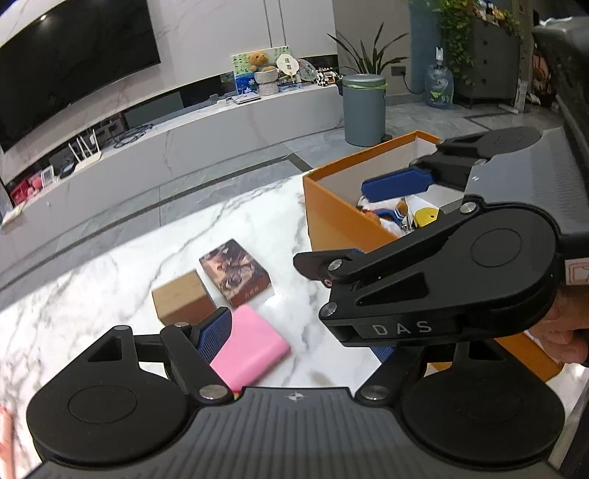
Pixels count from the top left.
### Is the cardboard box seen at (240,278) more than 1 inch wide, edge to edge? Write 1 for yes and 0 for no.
1

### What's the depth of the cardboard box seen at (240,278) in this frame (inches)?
12.2 inches

